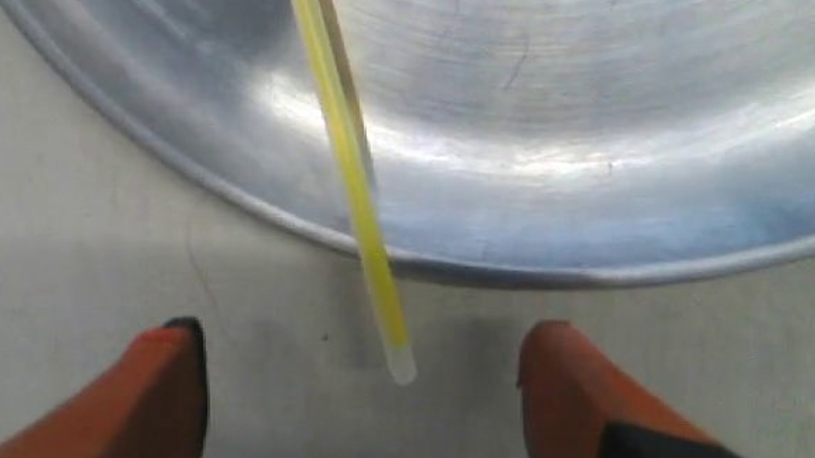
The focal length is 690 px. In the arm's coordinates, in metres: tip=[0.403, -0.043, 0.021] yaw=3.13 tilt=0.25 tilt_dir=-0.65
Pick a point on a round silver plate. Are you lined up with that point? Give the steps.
Round silver plate: pixel (584, 52)
Where the gripper would land: (395, 309)
Offset right in the image ≈ 0.034 m
Offset up in the image ≈ 0.052 m
Image right, in the arm's axes = (cos(yaw), sin(yaw)) = (cos(3.13), sin(3.13)) = (-1.000, 0.012)
Image up, in the arm's axes = (-sin(yaw), cos(yaw)) = (-0.012, -1.000)
Move = offset right × image right + offset up × image up = 0.034 × (-1.000, 0.012) + 0.052 × (-0.012, -1.000) = (-0.035, -0.052) m
Goal = tip + move = (0.403, -0.043) + (-0.035, -0.052) = (0.368, -0.095) m
Distance to move = √((-0.035)² + (-0.052)²) = 0.063 m
Lined up (within 0.02 m)? 0.063 ≥ 0.02, so no
